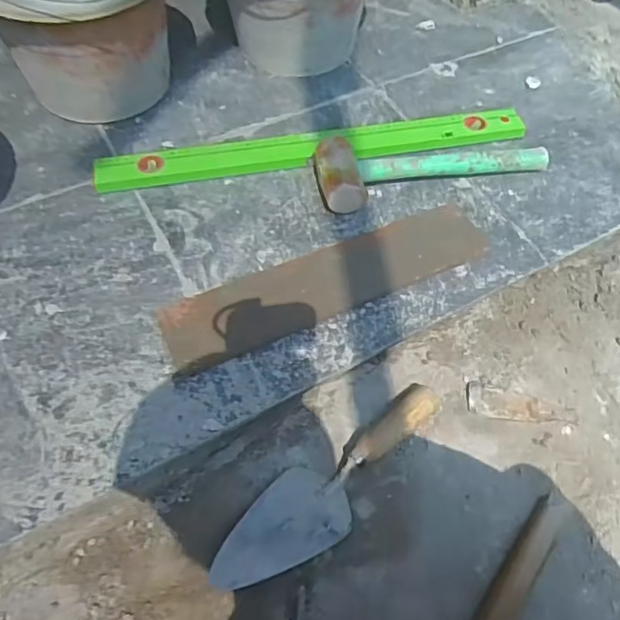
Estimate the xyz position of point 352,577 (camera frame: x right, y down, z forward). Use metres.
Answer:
(0.044, 0.274, 0.590)

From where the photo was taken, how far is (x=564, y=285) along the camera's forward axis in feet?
2.601

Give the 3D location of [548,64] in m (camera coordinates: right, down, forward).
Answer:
(0.406, -0.419, 0.939)

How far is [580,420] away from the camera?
2.274 ft

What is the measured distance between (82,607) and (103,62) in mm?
631

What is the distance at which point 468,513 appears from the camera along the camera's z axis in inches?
24.88

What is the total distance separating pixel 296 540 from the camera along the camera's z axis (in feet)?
1.936

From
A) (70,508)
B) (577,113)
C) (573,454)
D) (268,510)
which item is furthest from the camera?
(577,113)

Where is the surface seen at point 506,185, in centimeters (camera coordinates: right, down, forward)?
(27.2, -17.3, 77.0)

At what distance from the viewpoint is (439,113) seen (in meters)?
0.863

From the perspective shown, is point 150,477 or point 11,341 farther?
point 11,341

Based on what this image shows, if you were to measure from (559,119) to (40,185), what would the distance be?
0.748 metres

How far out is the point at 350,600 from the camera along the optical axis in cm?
57.9

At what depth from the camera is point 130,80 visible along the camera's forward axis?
2.559 ft

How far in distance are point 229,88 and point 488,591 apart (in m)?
0.767

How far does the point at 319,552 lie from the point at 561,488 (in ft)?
0.955

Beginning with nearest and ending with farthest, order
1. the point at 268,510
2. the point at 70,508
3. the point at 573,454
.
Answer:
the point at 70,508 < the point at 268,510 < the point at 573,454

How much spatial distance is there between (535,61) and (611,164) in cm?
26.4

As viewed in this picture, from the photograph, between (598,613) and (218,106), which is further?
(218,106)

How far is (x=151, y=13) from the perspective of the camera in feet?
2.450

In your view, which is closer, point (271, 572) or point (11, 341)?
point (271, 572)

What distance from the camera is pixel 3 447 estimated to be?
1.855 feet

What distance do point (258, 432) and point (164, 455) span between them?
0.421ft
